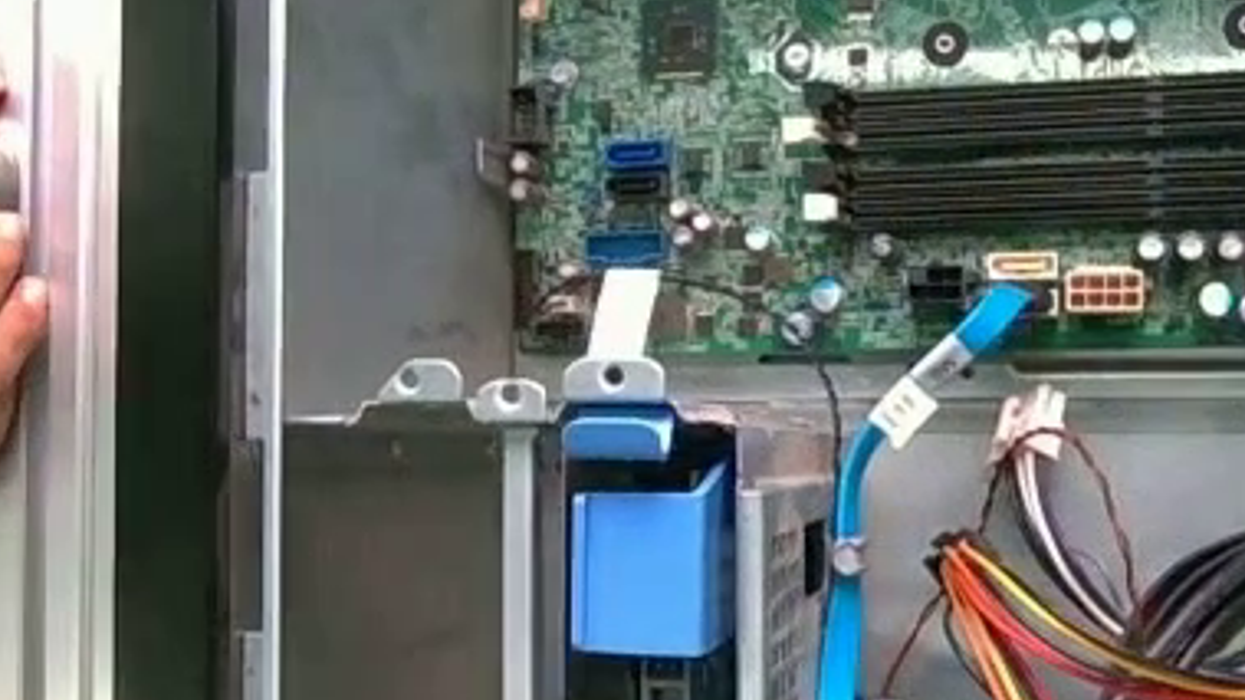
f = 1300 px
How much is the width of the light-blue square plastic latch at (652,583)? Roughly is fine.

~1 inch

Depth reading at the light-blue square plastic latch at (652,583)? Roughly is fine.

~8 inches

